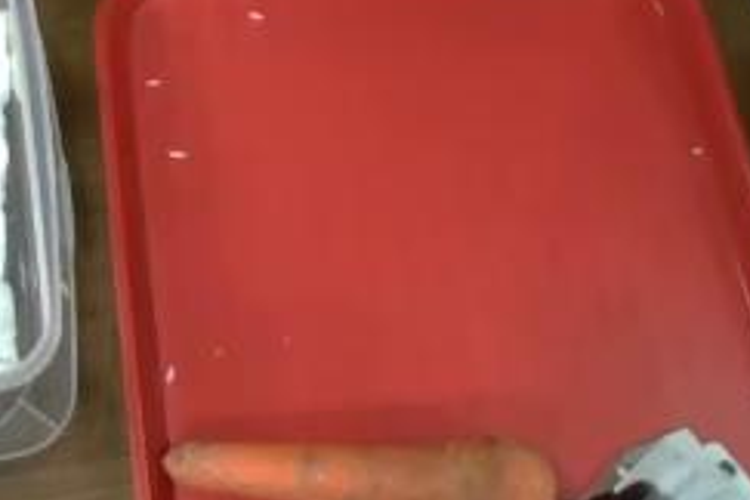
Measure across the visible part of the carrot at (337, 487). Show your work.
True size ≈ 13.8 cm
Endpoints: (189, 487), (554, 487)
Apparent size = 554 - 189 = 365 px
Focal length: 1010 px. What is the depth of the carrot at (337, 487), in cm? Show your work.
Depth = focal length · true size / apparent size = 1010 · 13.8 / 365 = 38.2 cm
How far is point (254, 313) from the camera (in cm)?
41.0
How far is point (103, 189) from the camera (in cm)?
41.3
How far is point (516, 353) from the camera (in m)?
0.430
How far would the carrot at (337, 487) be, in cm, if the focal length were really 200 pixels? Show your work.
Depth = focal length · true size / apparent size = 200 · 13.8 / 365 = 7.6 cm
